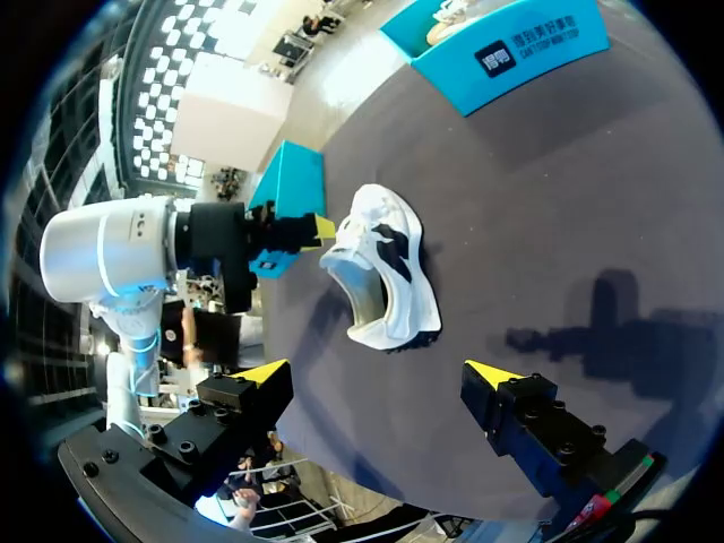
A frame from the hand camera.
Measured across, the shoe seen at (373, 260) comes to 12.7 centimeters.
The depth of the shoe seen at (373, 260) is 29.8 centimeters.
